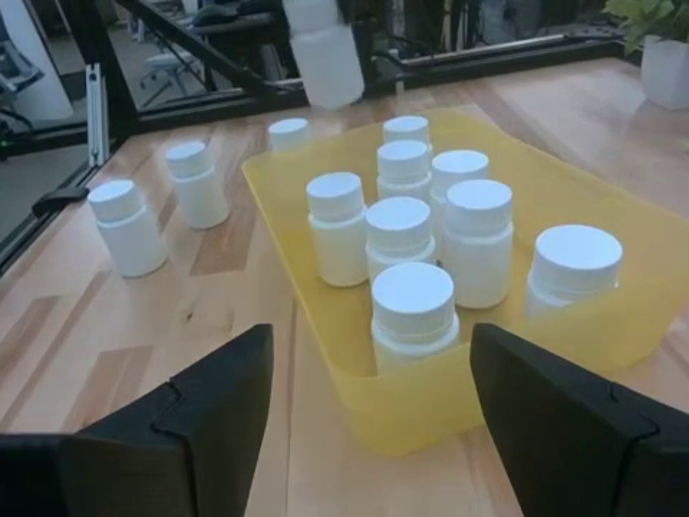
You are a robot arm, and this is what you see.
[request] The bottle at (478, 207) sideways from the fingers: how far?
[reply] Right by 6.9 centimetres
[request] The yellow basket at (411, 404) — how far ahead of the fingertips along the approach axis?
[reply] 6.3 centimetres
[request] For pointing straight at the yellow basket, is the needed shift up or down in the camera frame?
[reply] Down
